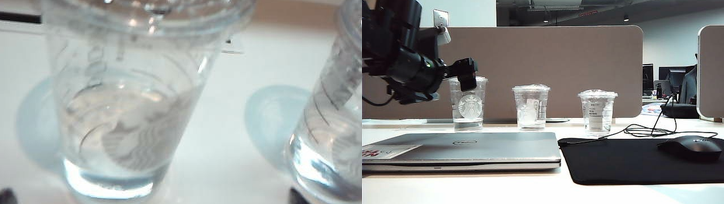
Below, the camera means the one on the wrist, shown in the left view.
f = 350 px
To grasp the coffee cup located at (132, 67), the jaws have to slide left.
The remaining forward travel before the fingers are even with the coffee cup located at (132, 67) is 2.0 in.
